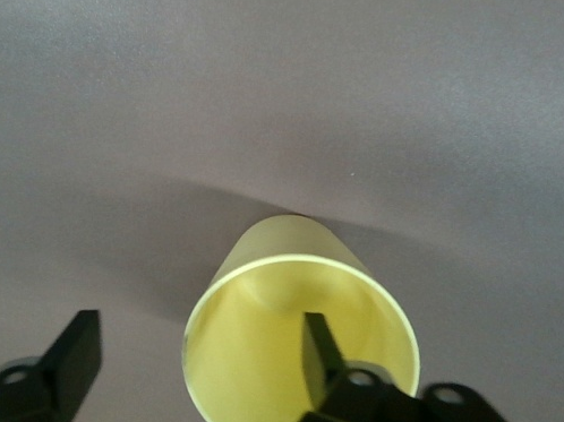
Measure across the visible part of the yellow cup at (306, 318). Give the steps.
True size: about 6.9 cm
Edge pixels: (184, 366), (385, 289)
Apparent size = sqrt((385 - 184)^2 + (366 - 289)^2) = 215 px
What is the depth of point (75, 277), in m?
0.23
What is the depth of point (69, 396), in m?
0.13
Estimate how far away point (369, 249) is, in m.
0.21
